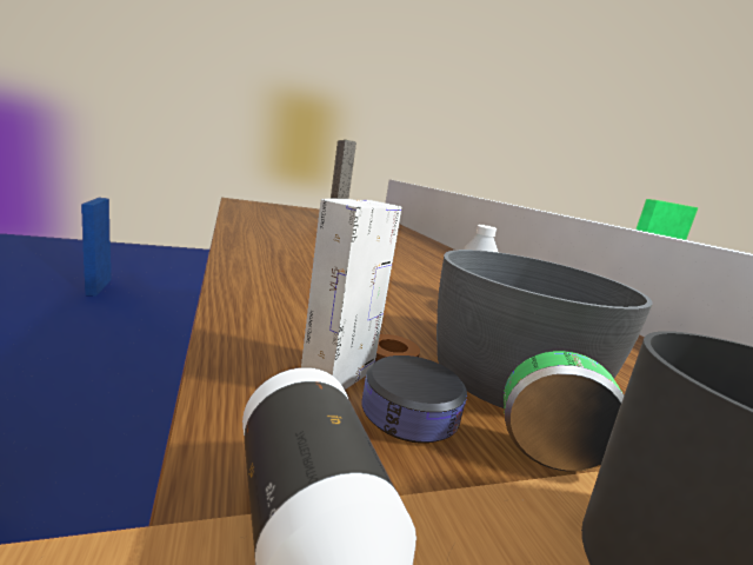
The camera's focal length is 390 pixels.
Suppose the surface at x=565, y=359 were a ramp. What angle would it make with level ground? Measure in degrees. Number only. 13
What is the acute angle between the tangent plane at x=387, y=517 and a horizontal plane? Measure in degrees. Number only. 43
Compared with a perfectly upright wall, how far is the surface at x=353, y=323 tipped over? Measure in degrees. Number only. 0
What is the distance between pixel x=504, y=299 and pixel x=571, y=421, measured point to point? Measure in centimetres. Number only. 10.6
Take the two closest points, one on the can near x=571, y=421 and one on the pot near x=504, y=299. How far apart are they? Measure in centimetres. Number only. 2.3
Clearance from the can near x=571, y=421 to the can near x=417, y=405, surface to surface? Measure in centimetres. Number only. 2.9
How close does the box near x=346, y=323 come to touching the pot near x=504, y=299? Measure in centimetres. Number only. 6.3
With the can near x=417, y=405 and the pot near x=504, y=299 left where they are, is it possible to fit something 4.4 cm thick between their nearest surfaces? no
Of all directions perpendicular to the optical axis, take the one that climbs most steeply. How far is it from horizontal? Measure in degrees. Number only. 74
